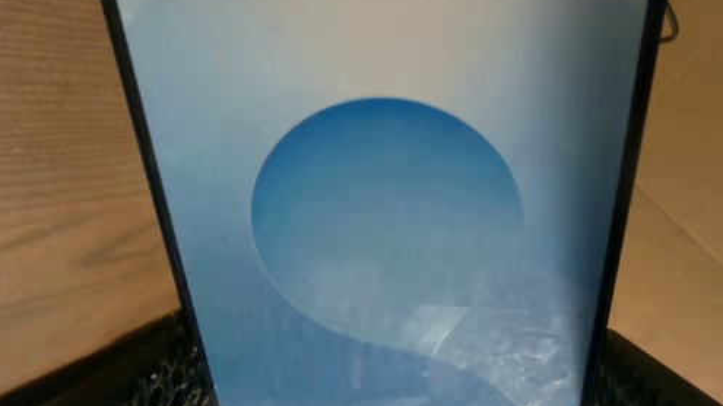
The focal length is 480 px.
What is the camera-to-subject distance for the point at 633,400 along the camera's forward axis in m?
0.080

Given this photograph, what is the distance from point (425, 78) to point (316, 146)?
0.82 inches

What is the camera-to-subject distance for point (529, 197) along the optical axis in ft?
0.249

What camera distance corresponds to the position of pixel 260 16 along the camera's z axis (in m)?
0.069

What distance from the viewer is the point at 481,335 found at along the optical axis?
0.088 m

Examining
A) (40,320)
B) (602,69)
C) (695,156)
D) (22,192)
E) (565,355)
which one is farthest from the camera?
(695,156)

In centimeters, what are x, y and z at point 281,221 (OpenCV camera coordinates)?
(-1.4, 0.3, 8.3)

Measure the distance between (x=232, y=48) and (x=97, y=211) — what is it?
23.3cm

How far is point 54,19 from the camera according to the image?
16.7 centimetres

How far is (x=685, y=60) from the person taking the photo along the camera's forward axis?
674mm

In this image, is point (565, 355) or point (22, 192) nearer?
point (565, 355)

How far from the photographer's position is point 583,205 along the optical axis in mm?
74

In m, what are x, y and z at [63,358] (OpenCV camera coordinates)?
(-0.226, 0.118, 0.384)

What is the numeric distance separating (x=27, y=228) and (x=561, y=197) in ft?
0.837

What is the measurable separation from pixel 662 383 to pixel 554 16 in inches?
2.34

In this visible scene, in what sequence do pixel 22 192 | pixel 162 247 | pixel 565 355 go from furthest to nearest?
pixel 162 247
pixel 22 192
pixel 565 355

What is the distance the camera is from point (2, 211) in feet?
0.724

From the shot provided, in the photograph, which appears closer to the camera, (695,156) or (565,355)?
(565,355)

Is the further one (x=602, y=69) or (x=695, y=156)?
(x=695, y=156)

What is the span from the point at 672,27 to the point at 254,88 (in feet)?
2.689

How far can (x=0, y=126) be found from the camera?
0.614 feet

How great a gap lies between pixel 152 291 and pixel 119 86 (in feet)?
0.782

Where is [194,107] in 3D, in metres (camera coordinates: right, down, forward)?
(-0.026, -0.015, 0.075)
